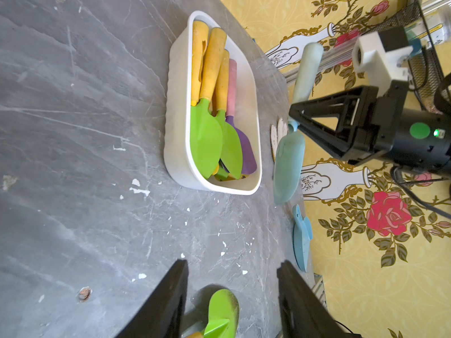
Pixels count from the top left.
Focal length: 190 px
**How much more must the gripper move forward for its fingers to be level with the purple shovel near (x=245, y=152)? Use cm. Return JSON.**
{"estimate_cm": 23.2}

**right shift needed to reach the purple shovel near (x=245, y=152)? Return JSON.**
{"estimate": true}

